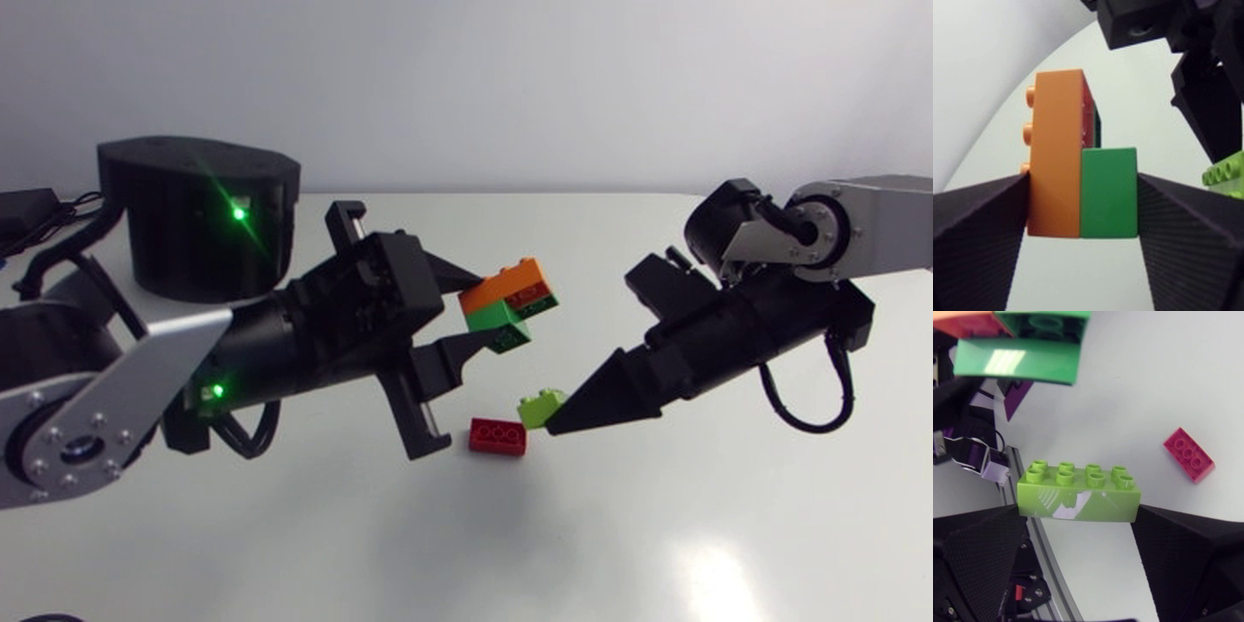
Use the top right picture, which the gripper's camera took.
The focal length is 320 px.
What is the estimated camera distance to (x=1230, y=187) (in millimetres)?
153

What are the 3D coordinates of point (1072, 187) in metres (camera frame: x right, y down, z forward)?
(-0.005, 0.011, 0.104)

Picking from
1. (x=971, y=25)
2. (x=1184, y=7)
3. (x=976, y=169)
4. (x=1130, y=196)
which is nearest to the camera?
(x=1130, y=196)

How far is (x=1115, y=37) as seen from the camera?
0.188 meters

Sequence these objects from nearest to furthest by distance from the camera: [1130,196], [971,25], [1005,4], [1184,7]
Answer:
[1130,196] → [1184,7] → [971,25] → [1005,4]

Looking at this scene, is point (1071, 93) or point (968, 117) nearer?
point (1071, 93)

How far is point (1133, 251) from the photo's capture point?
358mm

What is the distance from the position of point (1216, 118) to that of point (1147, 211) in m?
0.153

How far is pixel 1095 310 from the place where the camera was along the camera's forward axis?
1.080ft

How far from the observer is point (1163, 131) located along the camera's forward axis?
45.9cm

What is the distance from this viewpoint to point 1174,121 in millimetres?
460

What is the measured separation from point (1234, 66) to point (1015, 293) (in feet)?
1.265

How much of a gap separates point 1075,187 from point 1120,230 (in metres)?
0.020

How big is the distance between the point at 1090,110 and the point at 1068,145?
0.025 meters

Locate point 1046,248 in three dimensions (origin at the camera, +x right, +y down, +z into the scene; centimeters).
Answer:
(-5.7, 13.0, 42.9)

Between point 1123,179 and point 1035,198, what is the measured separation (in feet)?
0.098

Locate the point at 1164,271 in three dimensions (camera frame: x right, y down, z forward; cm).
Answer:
(1.8, 2.8, 7.1)

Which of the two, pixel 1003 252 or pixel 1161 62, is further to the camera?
pixel 1161 62

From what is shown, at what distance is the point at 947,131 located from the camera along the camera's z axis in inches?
28.96

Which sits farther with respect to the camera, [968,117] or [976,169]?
[968,117]

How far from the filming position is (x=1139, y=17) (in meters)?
0.173

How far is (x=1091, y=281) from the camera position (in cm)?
35.8
